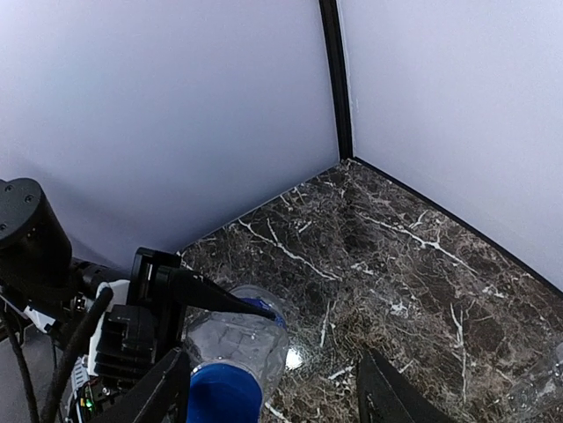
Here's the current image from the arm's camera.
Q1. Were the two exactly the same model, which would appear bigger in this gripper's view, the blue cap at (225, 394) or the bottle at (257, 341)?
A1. the blue cap

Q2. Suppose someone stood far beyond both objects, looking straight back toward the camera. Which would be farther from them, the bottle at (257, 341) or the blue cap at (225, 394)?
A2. the blue cap

